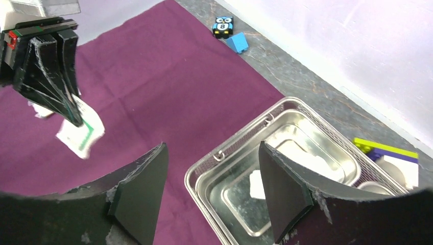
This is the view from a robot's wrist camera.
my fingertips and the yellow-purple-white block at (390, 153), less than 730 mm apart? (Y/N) Y
